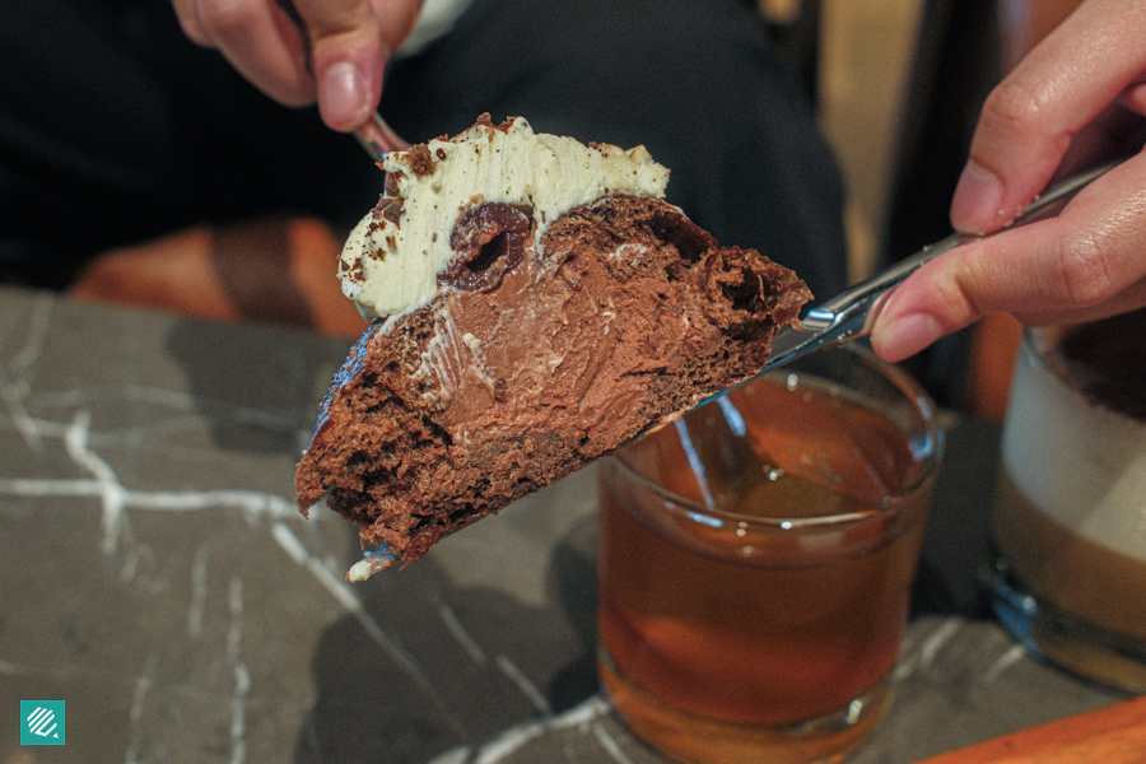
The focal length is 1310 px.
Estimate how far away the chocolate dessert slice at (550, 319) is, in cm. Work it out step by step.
Opposite edges: (301, 510), (768, 257)
Actual size ~ 9.9 cm
Size in the image = sqrt((768 - 301)**2 + (510 - 257)**2) = 531 px
Distance = focal length * actual size / size in the image = 1310 * 9.9 / 531 = 24.4 cm
